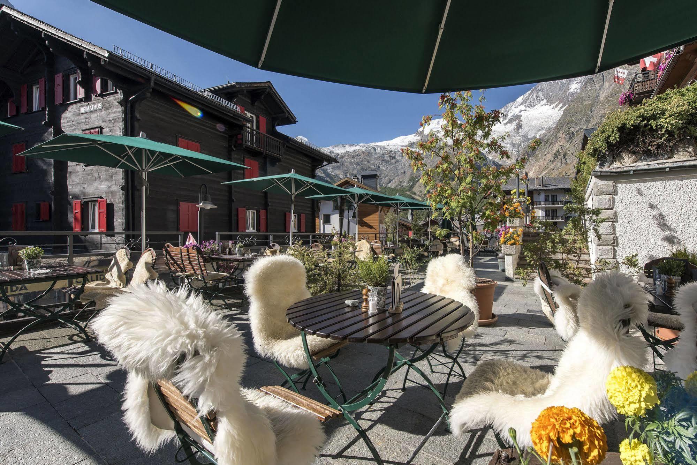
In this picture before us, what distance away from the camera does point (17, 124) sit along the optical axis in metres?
12.6

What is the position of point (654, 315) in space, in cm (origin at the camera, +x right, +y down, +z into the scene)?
(234, 63, 251)

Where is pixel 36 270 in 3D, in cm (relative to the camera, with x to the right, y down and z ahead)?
(-337, 41, 353)

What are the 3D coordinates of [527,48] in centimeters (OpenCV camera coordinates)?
(93, -96, 171)

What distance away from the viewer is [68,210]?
1141 centimetres

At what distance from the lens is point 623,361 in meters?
1.24

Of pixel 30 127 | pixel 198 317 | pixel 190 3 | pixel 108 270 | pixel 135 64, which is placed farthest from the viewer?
pixel 30 127

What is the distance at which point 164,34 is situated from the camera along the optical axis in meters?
1.45

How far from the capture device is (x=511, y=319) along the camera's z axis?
4.59 metres

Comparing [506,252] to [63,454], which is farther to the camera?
[506,252]

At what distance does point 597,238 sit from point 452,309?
17.6ft

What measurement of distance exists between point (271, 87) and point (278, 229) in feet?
23.9

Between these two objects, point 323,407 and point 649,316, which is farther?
point 649,316

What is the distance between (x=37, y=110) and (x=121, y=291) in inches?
529

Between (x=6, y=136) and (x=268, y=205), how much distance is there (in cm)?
1024

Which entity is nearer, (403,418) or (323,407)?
(323,407)

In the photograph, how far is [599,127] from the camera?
6.94m

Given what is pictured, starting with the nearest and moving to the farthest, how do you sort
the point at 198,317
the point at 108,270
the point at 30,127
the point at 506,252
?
the point at 198,317, the point at 108,270, the point at 506,252, the point at 30,127

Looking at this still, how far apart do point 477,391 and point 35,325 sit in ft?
16.8

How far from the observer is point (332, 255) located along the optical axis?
597 cm

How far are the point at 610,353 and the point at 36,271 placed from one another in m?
4.84

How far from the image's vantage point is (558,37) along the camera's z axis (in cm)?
166

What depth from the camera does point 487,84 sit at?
75.2 inches
